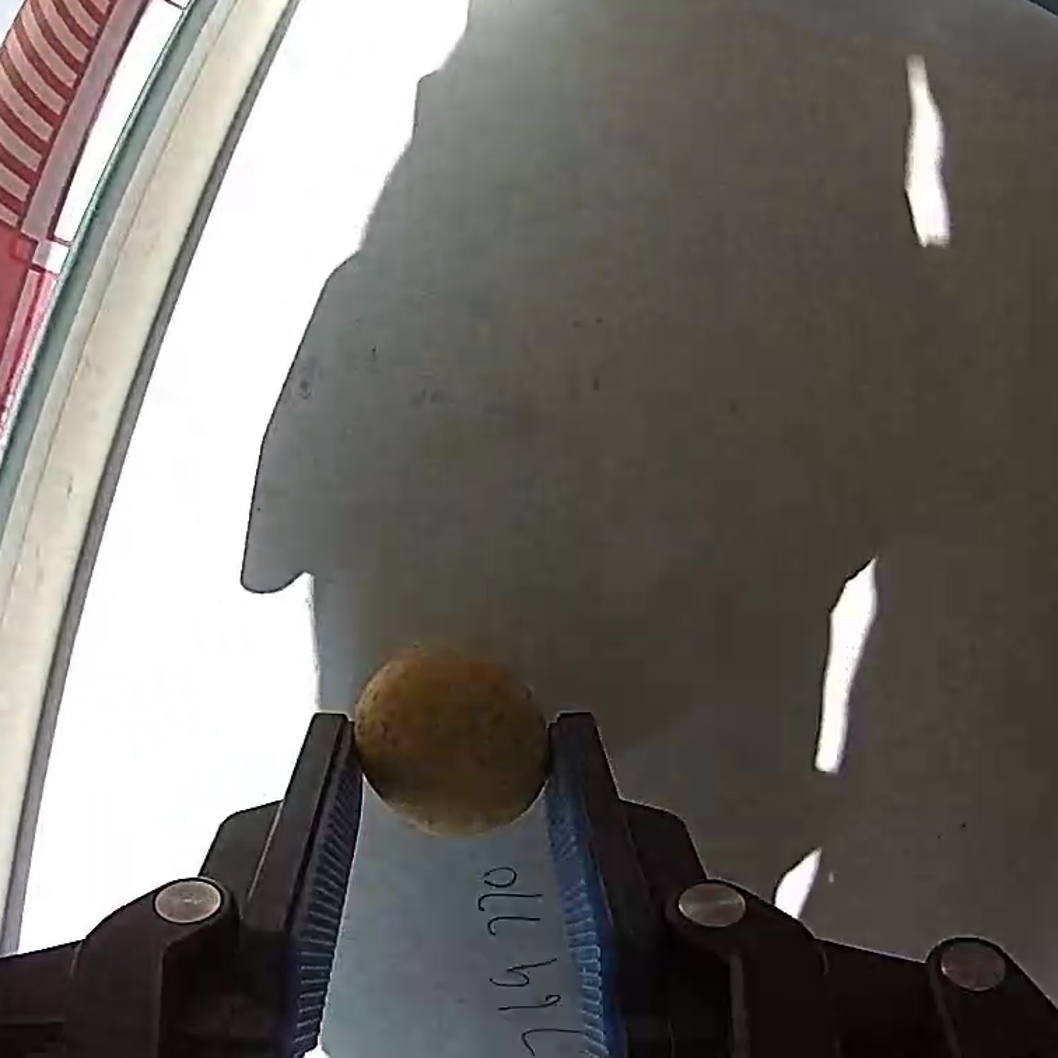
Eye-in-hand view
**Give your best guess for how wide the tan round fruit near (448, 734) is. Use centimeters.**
2.6cm

